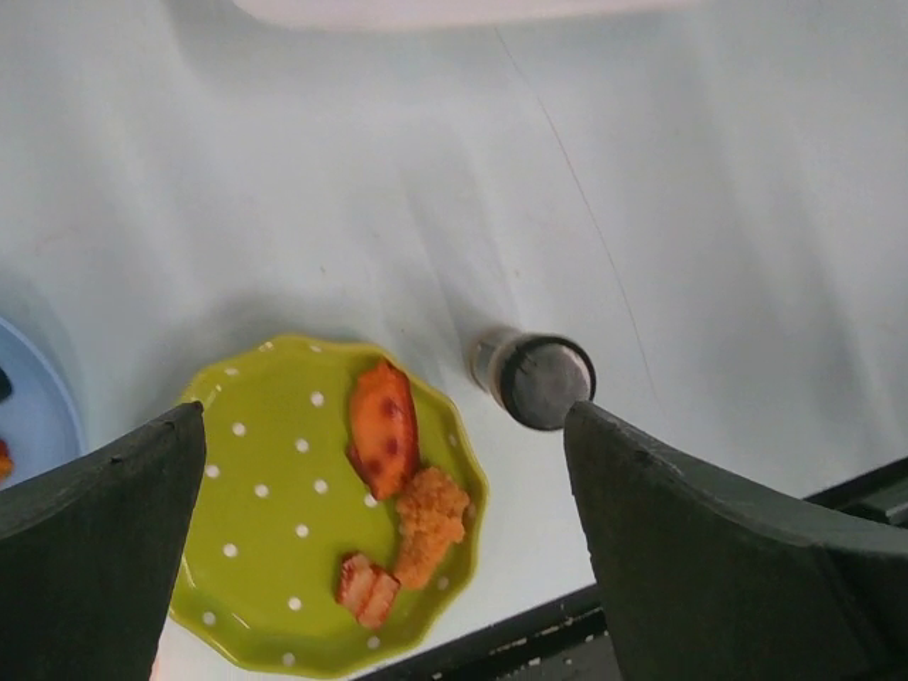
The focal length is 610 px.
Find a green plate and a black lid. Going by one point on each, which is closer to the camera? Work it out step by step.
Green plate: pixel (287, 511), depth ~ 35.3 cm
Black lid: pixel (546, 372), depth ~ 25.5 cm
Compare the depths: 25.5 < 35.3
Answer: black lid
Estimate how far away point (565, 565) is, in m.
0.371
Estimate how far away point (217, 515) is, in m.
0.351
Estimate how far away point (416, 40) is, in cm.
34.7
